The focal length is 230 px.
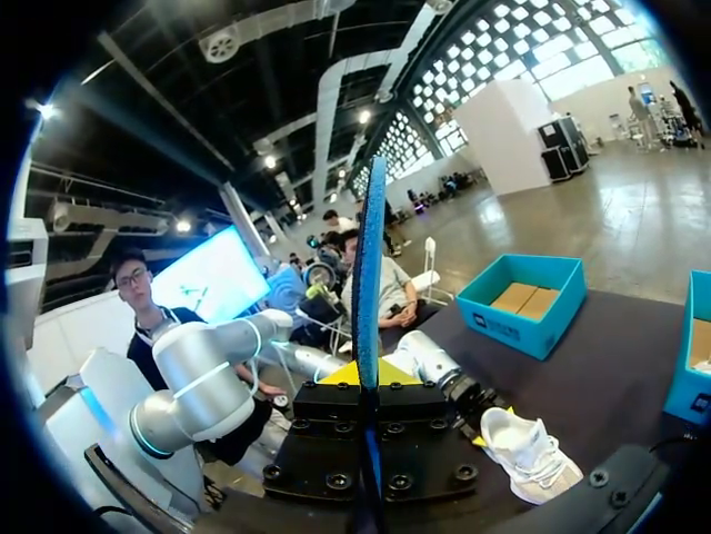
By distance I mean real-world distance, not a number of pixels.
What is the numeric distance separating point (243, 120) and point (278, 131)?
1.271 m

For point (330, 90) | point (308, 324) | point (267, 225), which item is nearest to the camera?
point (308, 324)

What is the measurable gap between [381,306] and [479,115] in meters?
5.610

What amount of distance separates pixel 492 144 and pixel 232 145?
674.5 centimetres

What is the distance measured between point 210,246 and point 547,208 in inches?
193.00

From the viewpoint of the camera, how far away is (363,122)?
6.878 meters

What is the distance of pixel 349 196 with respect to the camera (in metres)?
7.654

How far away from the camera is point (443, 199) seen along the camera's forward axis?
7.784 metres

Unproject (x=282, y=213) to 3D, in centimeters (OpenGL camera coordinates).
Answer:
(-306.5, 209.2, -751.4)

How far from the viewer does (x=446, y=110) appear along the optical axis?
568.3 centimetres

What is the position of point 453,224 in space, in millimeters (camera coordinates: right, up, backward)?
(2063, 1234, -5519)

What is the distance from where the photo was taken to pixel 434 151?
7.084m

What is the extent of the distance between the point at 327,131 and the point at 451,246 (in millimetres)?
5143

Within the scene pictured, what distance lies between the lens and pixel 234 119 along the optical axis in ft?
13.139

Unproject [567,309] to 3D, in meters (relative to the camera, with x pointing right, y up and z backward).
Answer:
(0.547, -0.101, -0.479)

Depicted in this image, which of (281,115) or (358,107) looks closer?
(281,115)

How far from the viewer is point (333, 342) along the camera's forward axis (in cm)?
302.6

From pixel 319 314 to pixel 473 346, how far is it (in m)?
2.210

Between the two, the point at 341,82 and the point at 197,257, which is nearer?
the point at 197,257

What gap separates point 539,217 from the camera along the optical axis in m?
3.178

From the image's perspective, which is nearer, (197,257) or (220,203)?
(197,257)

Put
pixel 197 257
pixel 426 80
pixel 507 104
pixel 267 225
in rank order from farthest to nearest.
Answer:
pixel 267 225 > pixel 426 80 > pixel 507 104 > pixel 197 257

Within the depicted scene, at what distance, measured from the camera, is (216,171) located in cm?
496.0
